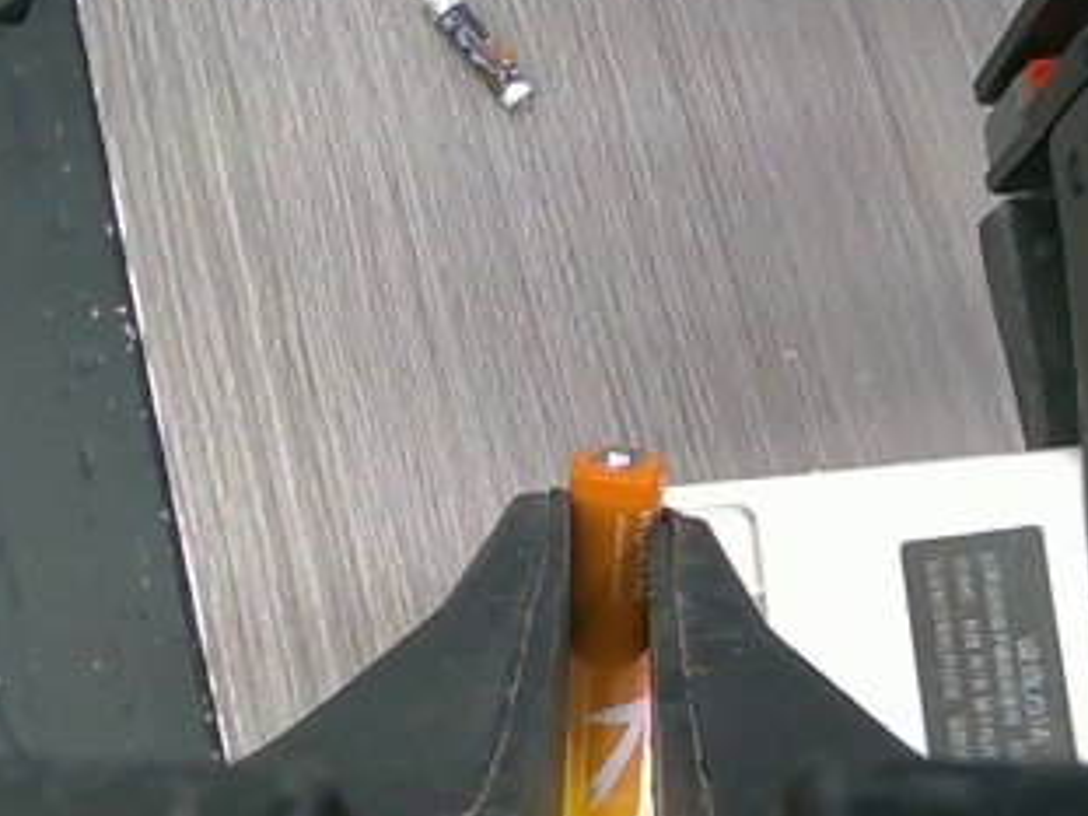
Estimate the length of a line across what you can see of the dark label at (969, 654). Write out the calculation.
Real span: about 1.6 cm
Edge pixels: (919, 662), (1058, 642)
Apparent span = sqrt((1058 - 919)^2 + (662 - 642)^2) = 140 px
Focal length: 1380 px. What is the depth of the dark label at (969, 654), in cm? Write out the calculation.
Depth = focal length * real span / apparent span = 1380 * 1.6 / 140 = 15.8 cm
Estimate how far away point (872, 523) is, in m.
0.16
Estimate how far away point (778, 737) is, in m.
0.08
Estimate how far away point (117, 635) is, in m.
0.34
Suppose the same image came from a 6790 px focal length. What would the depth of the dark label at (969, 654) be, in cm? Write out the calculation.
Depth = focal length * real span / apparent span = 6790 * 1.6 / 140 = 77.6 cm
